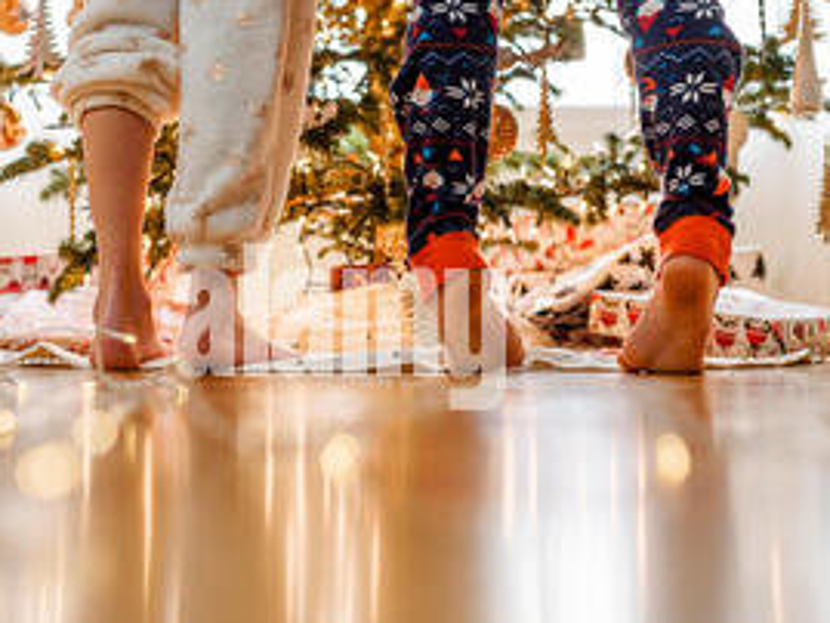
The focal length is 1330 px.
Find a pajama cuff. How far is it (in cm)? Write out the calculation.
Pixel: (112, 103)
Edge pixels: (66, 100), (161, 112)
Size in the image = √((161 − 66)² + (112 − 100)²) = 96 px
Physical size ≈ 9.2 cm
Depth = focal length × physical size / size in the image = 1330 × 9.2 / 96 = 127.5 cm
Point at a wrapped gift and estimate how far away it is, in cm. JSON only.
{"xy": [745, 325], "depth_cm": 169.5}
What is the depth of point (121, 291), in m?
1.267
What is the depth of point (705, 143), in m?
1.203
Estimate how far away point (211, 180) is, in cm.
119.6
